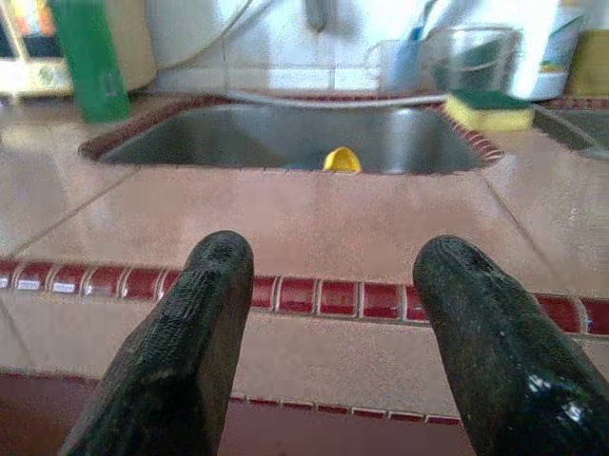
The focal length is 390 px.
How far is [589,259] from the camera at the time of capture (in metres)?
0.20

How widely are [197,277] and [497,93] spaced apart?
494 mm

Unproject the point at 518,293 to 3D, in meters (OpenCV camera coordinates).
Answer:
(0.040, 0.012, 0.073)

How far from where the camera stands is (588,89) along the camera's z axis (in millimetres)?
589

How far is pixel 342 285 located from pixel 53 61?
1.813 feet

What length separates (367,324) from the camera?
6.78 inches

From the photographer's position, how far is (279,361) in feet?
0.63

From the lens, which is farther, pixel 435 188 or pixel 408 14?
pixel 408 14

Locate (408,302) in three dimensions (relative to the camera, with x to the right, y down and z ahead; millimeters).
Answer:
(46, 33, 174)

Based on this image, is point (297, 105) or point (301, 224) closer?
point (301, 224)

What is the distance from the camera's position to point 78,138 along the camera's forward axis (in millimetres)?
411

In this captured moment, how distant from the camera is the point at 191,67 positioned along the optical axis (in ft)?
2.20

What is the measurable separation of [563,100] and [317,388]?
1.946 feet

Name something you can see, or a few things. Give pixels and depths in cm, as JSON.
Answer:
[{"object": "yellow cup", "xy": [342, 159], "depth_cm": 47.9}]

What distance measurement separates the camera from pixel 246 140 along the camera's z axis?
24.83 inches

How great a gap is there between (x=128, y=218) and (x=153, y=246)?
0.142 ft

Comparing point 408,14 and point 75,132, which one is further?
point 408,14

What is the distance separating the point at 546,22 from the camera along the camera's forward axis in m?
0.50
